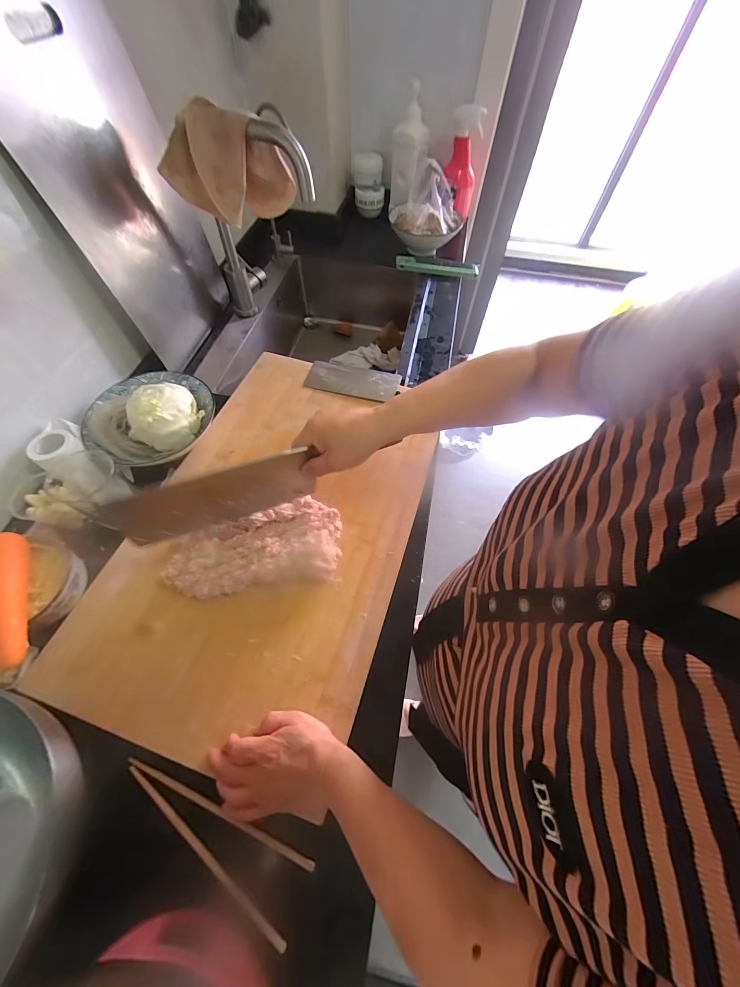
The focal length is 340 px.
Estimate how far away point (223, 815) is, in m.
0.365
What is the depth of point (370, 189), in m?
0.900
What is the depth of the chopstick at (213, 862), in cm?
35.4
